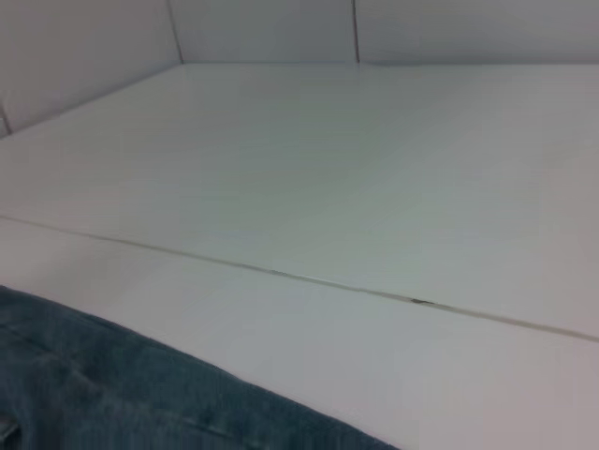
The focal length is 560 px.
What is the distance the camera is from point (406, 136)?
2.144 ft

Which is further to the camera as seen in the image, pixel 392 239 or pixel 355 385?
pixel 392 239

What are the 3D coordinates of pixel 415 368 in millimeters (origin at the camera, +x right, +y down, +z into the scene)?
(61, 80, 320)

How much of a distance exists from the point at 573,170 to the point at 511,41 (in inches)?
14.28

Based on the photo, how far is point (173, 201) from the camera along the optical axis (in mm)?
585

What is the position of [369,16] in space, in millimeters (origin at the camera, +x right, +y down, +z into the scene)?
(97, -323, 876)

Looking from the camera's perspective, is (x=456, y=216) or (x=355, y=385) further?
(x=456, y=216)

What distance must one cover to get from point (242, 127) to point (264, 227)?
303 mm

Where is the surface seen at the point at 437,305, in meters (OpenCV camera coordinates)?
(0.086, 0.051, 0.369)

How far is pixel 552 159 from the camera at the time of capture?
542mm

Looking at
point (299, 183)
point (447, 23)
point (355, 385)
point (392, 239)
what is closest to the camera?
point (355, 385)

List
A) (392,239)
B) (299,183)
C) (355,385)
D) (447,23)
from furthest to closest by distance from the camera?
(447,23) → (299,183) → (392,239) → (355,385)

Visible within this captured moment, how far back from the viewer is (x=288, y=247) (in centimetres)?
46.4

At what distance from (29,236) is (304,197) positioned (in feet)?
0.895

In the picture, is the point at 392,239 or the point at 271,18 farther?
the point at 271,18

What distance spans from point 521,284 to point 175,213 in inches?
13.00

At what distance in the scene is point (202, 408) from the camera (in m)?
0.306

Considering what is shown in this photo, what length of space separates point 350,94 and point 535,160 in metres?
0.355

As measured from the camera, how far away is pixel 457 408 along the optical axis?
291 millimetres

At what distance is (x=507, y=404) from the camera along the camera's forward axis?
0.288m

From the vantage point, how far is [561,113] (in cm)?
64.5

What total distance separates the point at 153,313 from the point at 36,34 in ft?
1.996

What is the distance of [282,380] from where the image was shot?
1.071 ft
